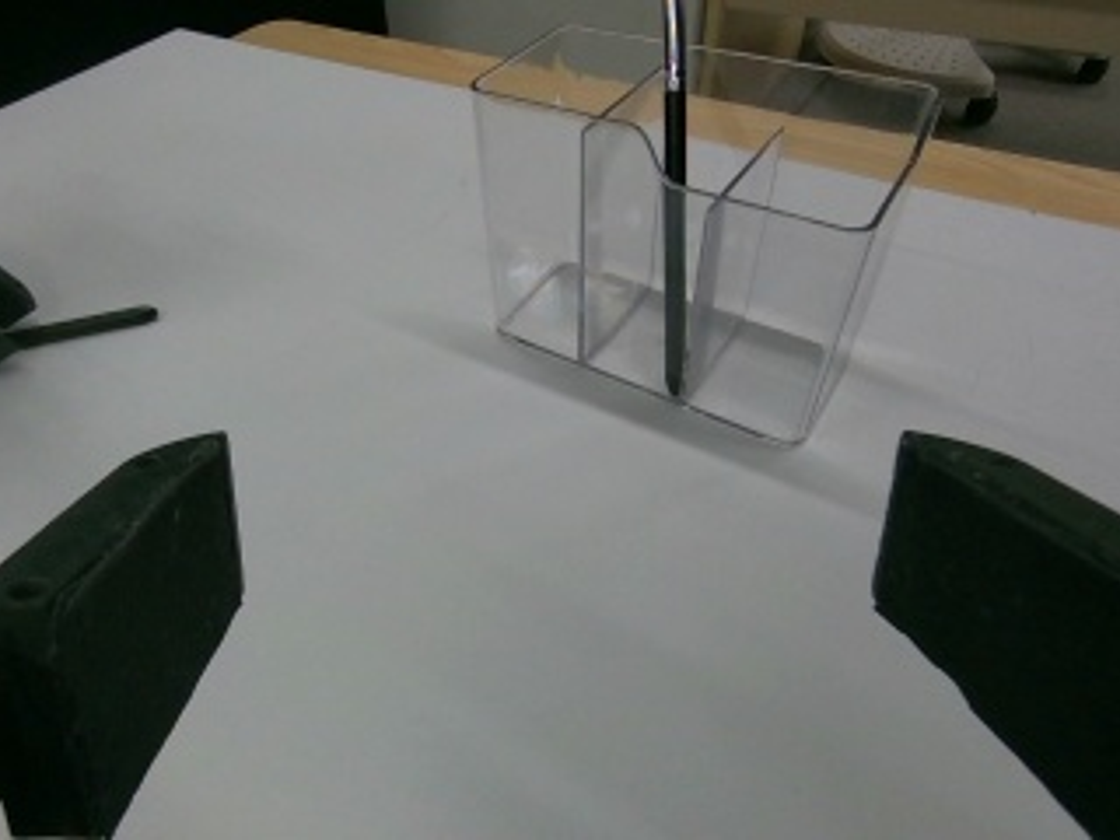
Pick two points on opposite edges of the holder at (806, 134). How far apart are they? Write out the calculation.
Actual size ≈ 11.2 cm
Opposite edges: (605, 373), (721, 54)
Size in the image = sqrt((721 - 605)^2 + (373 - 54)^2) = 339 px
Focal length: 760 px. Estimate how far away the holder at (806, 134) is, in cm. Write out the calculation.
Distance from the camera = focal length * actual size / size in the image = 760 * 11.2 / 339 = 25.1 cm
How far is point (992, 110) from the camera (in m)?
1.557
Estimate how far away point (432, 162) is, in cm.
41.6
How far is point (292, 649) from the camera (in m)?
0.218
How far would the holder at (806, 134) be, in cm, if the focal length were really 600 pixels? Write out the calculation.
Distance from the camera = focal length * actual size / size in the image = 600 * 11.2 / 339 = 19.8 cm
